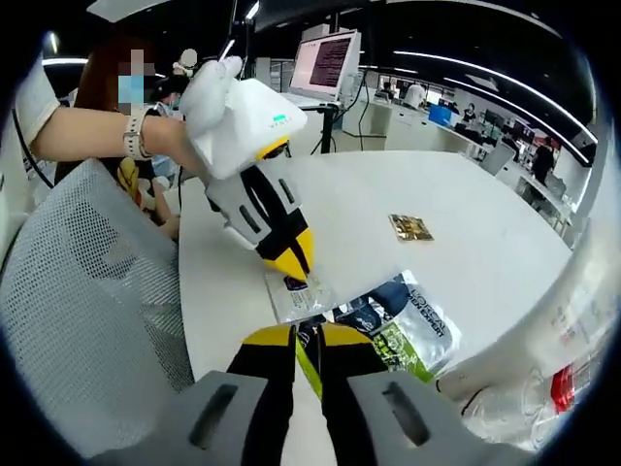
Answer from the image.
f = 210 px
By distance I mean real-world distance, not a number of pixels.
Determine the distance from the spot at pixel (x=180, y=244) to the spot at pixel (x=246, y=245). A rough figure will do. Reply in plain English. About 142 mm, straight-line.
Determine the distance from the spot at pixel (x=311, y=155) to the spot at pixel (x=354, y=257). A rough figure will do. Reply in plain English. About 339 mm, straight-line.
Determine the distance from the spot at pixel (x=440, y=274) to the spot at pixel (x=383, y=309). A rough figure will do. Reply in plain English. About 107 mm, straight-line.
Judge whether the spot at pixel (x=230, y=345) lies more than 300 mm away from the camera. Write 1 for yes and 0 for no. 0
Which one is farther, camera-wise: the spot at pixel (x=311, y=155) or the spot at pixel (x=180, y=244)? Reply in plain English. The spot at pixel (x=311, y=155) sits farther back.
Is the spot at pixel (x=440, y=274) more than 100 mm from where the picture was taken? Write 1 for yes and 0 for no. 1
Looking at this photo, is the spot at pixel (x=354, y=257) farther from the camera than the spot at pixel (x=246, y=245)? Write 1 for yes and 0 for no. 1
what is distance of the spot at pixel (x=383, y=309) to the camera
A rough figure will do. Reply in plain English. Roughly 188 mm.
